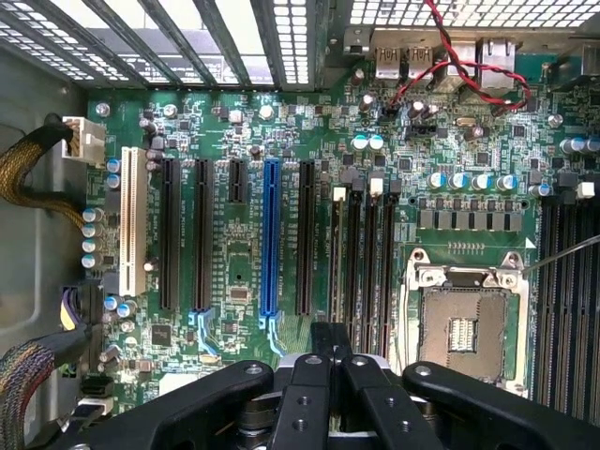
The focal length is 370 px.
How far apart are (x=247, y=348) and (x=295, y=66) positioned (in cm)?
16.3

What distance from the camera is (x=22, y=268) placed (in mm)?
189

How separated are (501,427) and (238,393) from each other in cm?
6.3

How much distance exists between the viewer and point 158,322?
0.228 metres

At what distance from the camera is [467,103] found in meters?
0.217

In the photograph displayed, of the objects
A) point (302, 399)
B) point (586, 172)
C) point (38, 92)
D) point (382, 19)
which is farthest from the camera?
point (586, 172)

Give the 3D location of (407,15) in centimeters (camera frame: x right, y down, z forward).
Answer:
(5.1, -10.0, 17.1)

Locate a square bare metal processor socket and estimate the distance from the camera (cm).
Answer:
(465,328), 22.0 cm

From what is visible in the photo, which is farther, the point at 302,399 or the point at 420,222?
the point at 420,222

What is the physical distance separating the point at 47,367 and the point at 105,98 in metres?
0.155

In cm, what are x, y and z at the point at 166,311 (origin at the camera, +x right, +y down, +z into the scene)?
(-8.2, 5.1, 22.7)

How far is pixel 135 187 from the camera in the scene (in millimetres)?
210

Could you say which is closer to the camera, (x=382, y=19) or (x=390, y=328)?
(x=382, y=19)

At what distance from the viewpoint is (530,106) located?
217mm

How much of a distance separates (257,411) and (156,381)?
0.158 metres

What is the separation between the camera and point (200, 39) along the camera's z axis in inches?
6.38

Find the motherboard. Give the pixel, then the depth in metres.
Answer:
(233, 282), 0.226 metres

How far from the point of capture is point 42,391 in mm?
211

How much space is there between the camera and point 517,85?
8.53 inches
